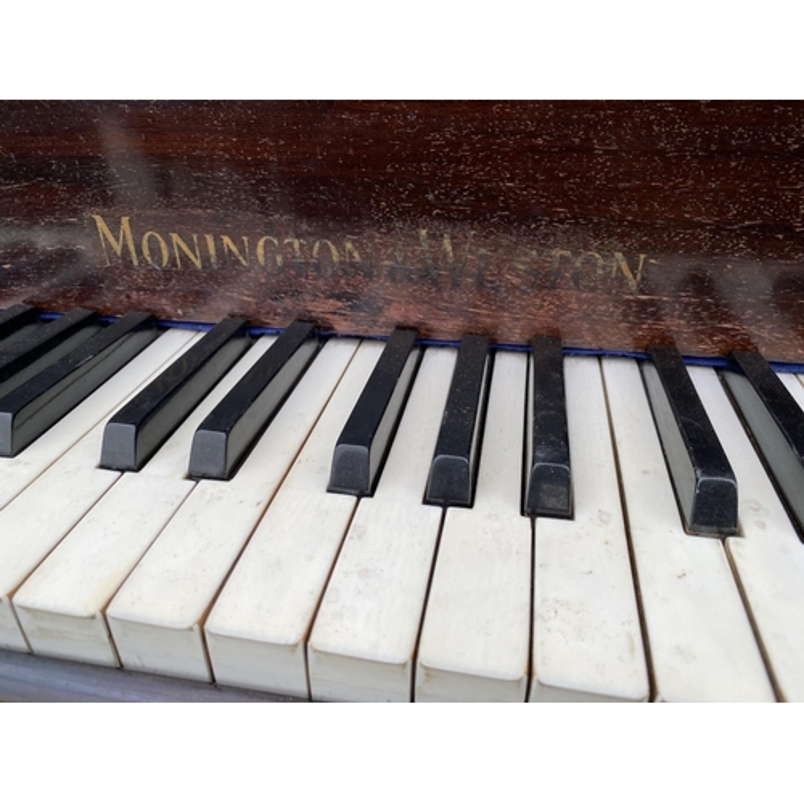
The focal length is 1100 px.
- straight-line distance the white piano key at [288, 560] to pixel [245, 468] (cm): 4.6
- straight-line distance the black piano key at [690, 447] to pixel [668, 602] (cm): 5.2
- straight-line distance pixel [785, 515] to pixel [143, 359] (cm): 22.5
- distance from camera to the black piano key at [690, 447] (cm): 31.4
